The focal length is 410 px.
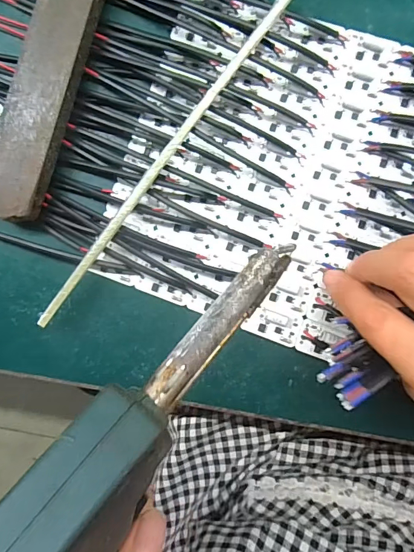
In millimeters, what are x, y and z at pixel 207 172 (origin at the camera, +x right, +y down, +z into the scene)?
(0, -66, 259)

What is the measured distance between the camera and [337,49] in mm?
251

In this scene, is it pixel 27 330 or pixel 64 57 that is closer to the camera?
pixel 64 57

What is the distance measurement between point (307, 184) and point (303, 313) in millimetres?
79

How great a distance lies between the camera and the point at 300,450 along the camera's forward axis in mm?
318

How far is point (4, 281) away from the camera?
0.267 metres

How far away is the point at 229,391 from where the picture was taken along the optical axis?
0.262m

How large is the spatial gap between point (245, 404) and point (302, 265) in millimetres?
93

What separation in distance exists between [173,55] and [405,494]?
33.0cm

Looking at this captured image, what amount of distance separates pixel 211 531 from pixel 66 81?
11.42 inches

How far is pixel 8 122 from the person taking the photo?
0.246m

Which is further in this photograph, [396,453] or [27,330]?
[396,453]

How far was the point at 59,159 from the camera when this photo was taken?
260mm

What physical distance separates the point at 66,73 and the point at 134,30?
0.056 meters

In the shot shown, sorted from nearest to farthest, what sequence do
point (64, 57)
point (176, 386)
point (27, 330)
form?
point (176, 386), point (64, 57), point (27, 330)

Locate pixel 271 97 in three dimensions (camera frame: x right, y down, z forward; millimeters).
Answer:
(41, -113, 255)

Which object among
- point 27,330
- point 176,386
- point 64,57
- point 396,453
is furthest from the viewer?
point 396,453

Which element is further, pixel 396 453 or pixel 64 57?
pixel 396 453

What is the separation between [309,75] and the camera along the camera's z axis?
25.4 centimetres

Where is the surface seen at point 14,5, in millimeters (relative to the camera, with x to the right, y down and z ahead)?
(-128, -180, 263)

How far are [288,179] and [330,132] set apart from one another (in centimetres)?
3.9

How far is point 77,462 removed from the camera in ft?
0.436

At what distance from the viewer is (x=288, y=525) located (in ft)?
0.875
